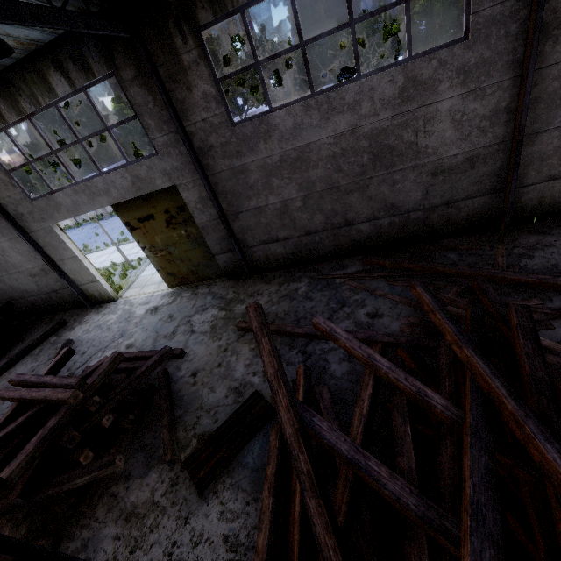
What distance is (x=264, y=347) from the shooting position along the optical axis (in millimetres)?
4727

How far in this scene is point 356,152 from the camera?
7480 millimetres

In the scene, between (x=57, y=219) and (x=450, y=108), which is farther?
(x=57, y=219)

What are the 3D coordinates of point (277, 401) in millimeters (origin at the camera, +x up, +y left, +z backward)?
(-1824, 46, -4215)

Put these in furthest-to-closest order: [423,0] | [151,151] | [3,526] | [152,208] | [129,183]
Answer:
[151,151]
[423,0]
[152,208]
[129,183]
[3,526]

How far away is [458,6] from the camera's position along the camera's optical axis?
19594 millimetres

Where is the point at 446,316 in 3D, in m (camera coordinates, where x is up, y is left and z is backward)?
(-0.62, -2.92, -4.93)

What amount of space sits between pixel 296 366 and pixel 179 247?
21.5 ft

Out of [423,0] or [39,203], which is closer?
[39,203]

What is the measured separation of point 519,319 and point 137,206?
1065 cm

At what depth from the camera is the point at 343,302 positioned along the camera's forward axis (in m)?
7.90

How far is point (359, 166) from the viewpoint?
768 centimetres

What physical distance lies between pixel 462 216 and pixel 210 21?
26.6 ft

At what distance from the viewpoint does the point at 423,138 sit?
708 cm

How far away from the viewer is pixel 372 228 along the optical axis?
875 centimetres

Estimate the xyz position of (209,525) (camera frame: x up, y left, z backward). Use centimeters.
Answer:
(-412, 119, -472)

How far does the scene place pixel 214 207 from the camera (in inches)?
356

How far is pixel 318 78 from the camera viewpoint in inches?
1032

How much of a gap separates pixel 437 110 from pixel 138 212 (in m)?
9.43

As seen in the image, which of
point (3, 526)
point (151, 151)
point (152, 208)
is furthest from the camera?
point (151, 151)

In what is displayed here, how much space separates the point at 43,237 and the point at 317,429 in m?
12.5

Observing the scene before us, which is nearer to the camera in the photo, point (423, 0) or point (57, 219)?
point (57, 219)

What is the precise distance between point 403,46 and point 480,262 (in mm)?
21357
